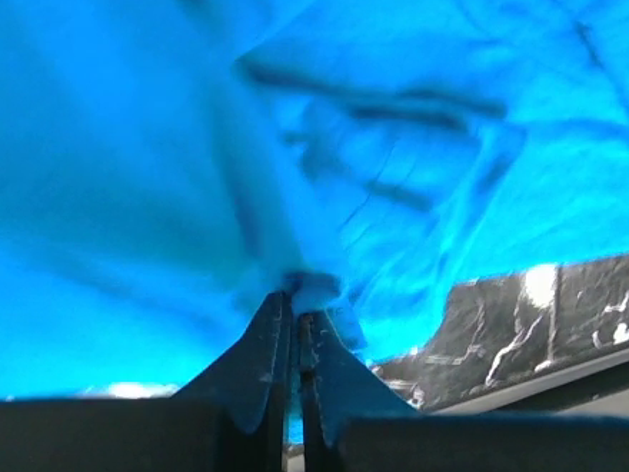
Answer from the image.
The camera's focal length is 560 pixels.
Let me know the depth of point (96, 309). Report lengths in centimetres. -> About 15.0cm.
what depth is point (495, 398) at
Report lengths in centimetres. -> 25.9cm or so.
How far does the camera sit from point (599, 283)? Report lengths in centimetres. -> I'd say 22.0cm.
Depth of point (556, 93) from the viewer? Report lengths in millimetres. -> Estimated at 149mm.
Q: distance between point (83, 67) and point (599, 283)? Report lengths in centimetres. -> Close to 19.9cm.
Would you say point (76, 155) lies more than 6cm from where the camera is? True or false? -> true
